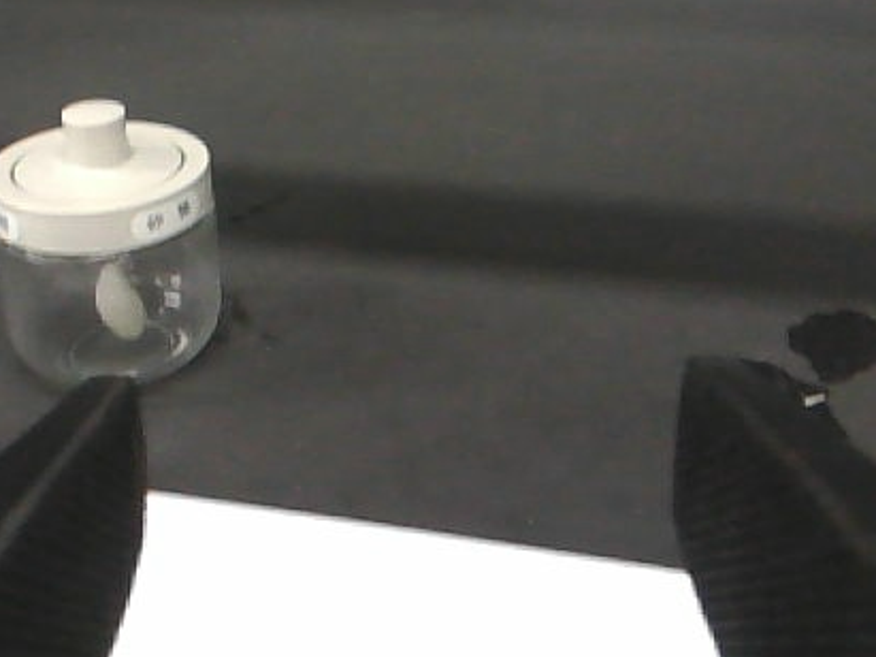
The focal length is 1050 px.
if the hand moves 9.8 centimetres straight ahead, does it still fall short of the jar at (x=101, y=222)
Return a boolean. true
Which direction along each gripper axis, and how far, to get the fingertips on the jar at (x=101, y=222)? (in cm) 10.3 centimetres left, 7.4 centimetres down, 23.6 centimetres forward
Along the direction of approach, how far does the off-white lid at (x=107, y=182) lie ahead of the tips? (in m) 0.254 metres
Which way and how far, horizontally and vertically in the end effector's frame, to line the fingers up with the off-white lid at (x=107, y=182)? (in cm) 10.5 centimetres left, 6.6 centimetres down
